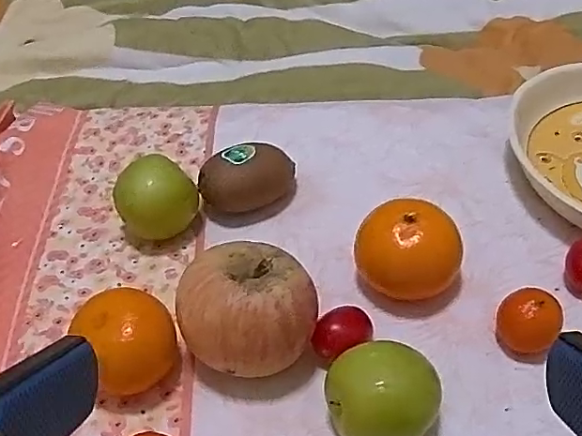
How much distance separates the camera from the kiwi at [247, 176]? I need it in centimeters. 43.7 cm.
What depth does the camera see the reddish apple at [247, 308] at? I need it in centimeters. 32.4 cm.
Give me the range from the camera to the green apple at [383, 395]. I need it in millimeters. 307 mm.
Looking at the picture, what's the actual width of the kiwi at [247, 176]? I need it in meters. 0.063 m.
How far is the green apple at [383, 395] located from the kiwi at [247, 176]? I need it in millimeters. 181 mm.
